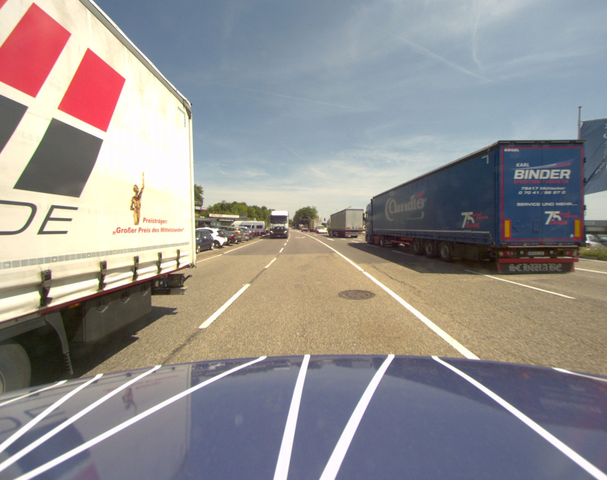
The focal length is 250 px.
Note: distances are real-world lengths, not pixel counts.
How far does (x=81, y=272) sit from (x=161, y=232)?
4.41 ft

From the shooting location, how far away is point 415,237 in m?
14.1

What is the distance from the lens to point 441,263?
9.68 meters

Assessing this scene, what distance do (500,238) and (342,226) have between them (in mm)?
29133

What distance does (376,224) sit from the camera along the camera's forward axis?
19.7 metres

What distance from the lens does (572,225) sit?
6.66m

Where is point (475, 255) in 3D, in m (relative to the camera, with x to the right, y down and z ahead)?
(5.92, 0.52, 8.48)

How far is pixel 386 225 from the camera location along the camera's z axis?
17328mm

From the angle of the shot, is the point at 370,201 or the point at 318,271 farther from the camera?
the point at 370,201

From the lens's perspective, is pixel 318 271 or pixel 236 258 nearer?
pixel 318 271

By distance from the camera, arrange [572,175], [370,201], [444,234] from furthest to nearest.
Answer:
[370,201] > [444,234] > [572,175]

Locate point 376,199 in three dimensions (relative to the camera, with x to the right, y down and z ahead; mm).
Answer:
(5800, -3225, 19682)

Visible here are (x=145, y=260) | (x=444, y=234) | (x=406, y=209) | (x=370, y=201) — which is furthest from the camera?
(x=370, y=201)

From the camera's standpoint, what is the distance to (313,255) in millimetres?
14122

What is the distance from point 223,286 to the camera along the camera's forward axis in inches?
294

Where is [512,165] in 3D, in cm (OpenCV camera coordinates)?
(574, -204, 666)

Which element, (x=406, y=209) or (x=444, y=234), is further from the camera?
(x=406, y=209)

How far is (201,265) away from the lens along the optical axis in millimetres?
11951

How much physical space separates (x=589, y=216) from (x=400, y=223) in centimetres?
837

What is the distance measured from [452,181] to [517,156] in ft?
9.34

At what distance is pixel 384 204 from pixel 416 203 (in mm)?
5141

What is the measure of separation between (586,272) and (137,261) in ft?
35.2

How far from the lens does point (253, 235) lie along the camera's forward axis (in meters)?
30.4
